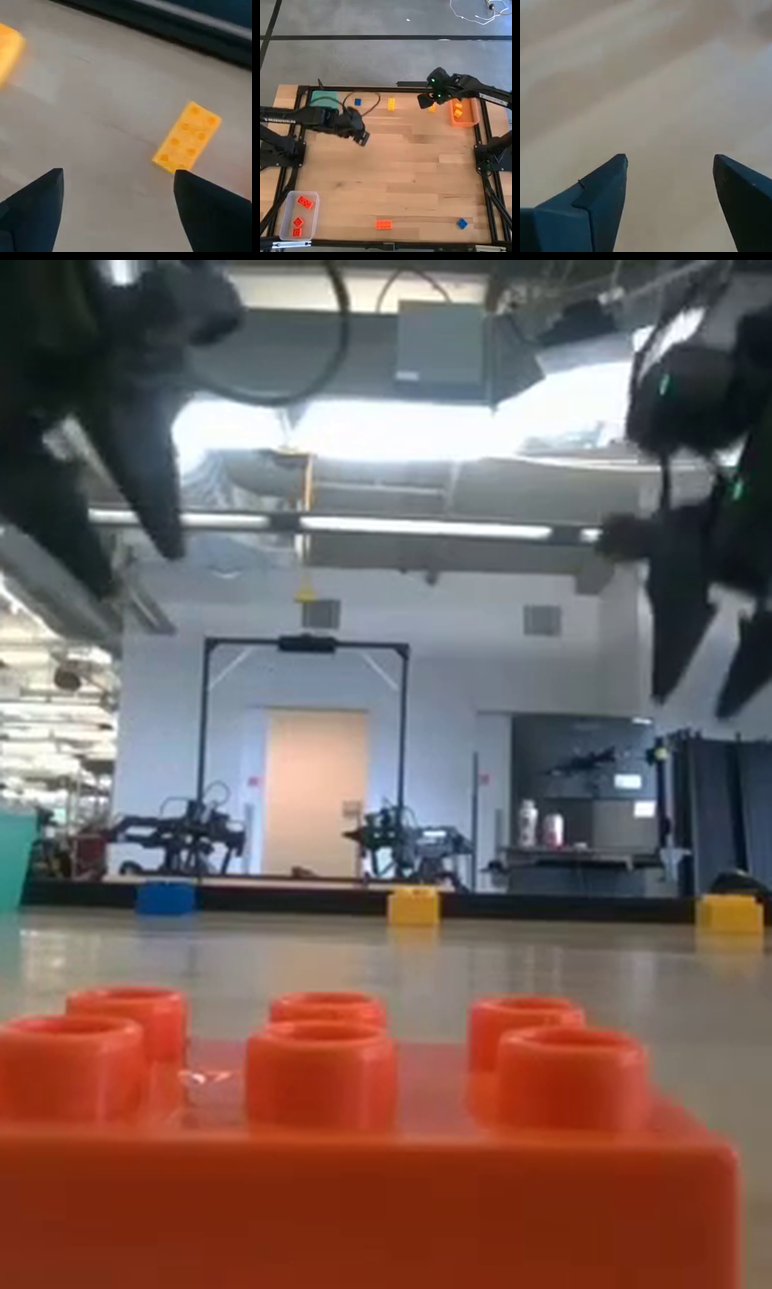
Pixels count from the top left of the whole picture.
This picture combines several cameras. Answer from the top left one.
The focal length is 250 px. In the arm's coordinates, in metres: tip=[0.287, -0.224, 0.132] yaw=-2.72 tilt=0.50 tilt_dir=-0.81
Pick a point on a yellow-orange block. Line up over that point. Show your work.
Yellow-orange block: at (187, 138)
Where the gripper would land: (130, 172)
Gap right in the picture ≈ 0.052 m
Gap up in the picture ≈ 0.031 m
Picture right, in the arm's axes = (cos(yaw), sin(yaw)) = (cos(-2.72), sin(-2.72)) = (-0.912, -0.409)
Picture up, in the arm's axes = (-sin(yaw), cos(yaw)) = (0.409, -0.912)
Move = gap right × picture right + gap up × picture up = 0.052 × (-0.912, -0.409) + 0.031 × (0.409, -0.912) = (-0.035, -0.050) m
New position = tip + move = (0.287, -0.224) + (-0.035, -0.050) = (0.252, -0.274) m
Distance to move = √((-0.035)² + (-0.050)²) = 0.061 m
Lined up before the move (within 0.02 m)? 0.061 ≥ 0.02, so no
